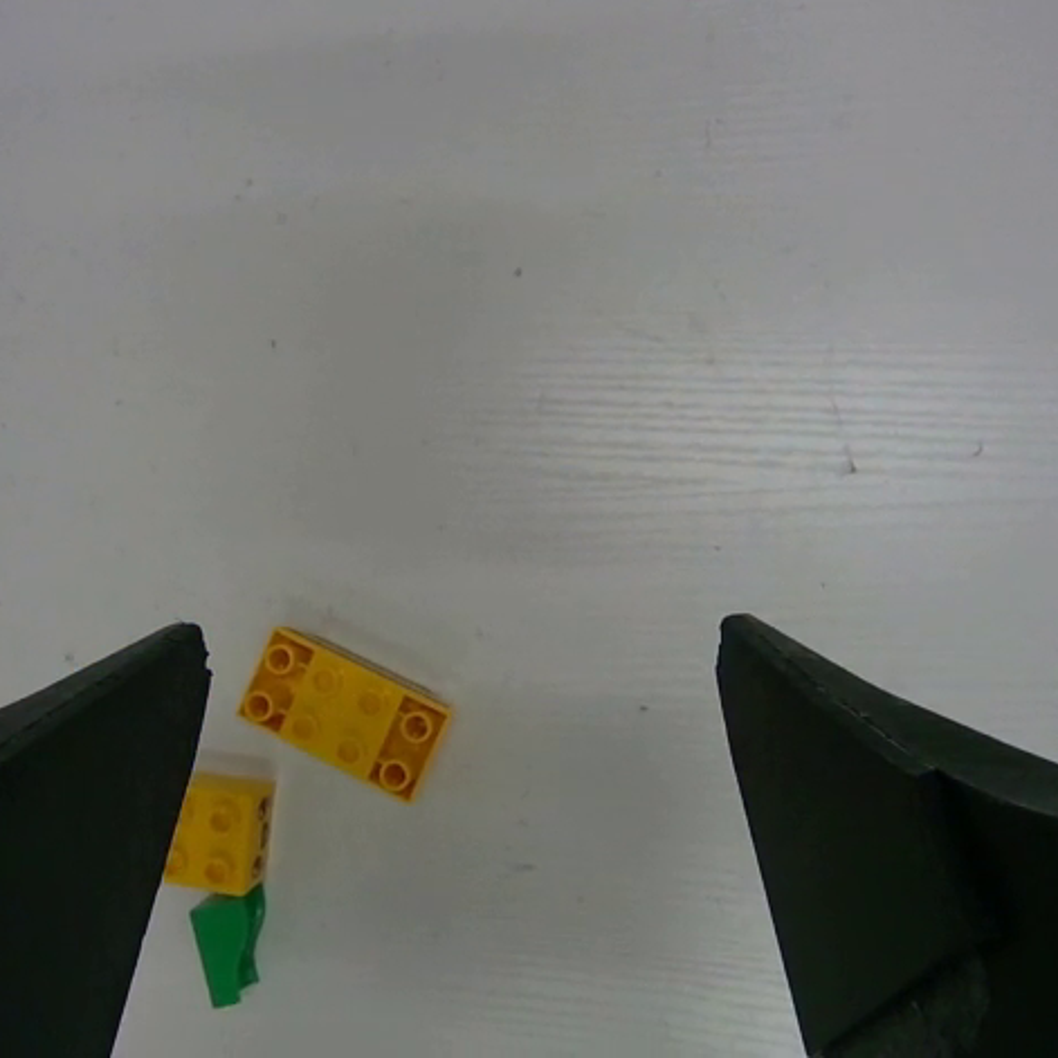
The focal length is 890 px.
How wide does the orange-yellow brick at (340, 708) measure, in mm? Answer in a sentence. The true width of the orange-yellow brick at (340, 708) is 33mm.
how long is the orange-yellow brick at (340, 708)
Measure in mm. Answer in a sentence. Lengthwise, the orange-yellow brick at (340, 708) comes in at around 61mm.
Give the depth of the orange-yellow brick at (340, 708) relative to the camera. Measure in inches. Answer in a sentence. The distance from the camera to the orange-yellow brick at (340, 708) is 10.8in.
